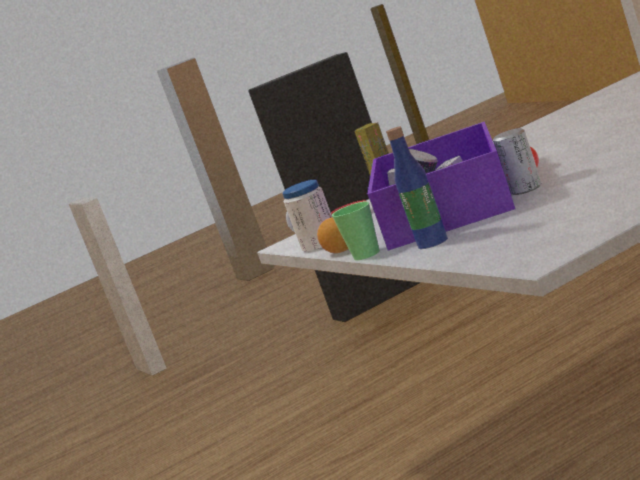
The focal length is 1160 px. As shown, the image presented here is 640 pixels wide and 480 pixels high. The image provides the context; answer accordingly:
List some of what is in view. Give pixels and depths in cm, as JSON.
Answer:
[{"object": "bottle", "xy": [416, 194], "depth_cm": 215.7}, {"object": "can", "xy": [517, 161], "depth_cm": 230.9}]

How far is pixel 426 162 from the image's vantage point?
7.810 feet

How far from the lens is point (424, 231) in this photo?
217.4 cm

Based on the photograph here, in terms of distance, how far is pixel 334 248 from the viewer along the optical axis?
236.9 centimetres

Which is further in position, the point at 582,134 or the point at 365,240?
the point at 582,134

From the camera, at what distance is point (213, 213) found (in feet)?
17.506

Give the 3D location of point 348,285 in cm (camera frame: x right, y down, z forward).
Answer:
(10.2, 16.3, 416.0)

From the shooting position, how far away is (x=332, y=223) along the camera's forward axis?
7.760 ft

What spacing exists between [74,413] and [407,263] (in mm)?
2455

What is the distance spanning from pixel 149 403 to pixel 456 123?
13.122 feet

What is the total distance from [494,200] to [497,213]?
0.087ft

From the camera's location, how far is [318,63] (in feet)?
13.385

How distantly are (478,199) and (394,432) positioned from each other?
1.013 meters

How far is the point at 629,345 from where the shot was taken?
10.034 ft

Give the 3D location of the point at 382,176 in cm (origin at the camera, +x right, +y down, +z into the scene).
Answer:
(14.1, -14.3, 261.1)

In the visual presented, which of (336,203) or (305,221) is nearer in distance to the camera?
(305,221)

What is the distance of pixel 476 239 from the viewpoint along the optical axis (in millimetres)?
2122

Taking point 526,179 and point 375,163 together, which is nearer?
point 526,179
